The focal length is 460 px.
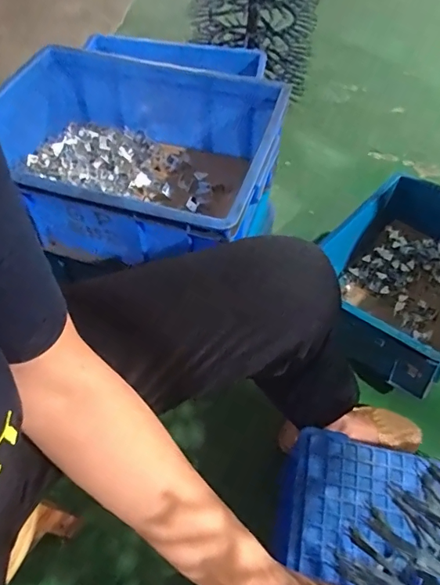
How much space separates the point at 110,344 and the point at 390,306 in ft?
2.23

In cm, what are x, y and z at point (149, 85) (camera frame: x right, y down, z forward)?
(-11.9, -34.7, 76.4)

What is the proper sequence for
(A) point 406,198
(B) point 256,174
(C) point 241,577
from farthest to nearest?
1. (A) point 406,198
2. (B) point 256,174
3. (C) point 241,577

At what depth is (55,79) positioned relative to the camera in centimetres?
75.8

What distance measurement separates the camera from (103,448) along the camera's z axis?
1.197 ft

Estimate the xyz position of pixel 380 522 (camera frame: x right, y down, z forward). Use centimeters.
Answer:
(20.1, 28.8, 57.7)

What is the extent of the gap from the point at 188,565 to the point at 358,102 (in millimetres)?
1539

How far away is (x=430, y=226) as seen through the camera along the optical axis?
3.336ft

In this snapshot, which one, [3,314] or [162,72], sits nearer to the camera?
[3,314]

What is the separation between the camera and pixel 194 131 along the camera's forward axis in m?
0.80

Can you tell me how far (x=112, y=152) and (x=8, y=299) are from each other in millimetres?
544

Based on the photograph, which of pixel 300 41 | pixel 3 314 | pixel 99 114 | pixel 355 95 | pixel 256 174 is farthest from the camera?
pixel 355 95

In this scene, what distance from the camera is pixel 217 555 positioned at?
357 mm

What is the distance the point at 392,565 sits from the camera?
53.5 centimetres

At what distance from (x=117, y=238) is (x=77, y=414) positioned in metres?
0.31

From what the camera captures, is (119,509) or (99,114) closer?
(119,509)

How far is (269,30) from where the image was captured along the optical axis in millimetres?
1213

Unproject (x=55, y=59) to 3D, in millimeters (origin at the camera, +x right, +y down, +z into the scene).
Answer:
(-271, -384, 746)

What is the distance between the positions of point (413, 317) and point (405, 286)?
7.5cm

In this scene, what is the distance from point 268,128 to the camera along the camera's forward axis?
607 mm

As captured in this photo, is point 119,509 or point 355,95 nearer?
point 119,509

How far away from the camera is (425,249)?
1005mm

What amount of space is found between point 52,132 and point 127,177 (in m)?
0.15
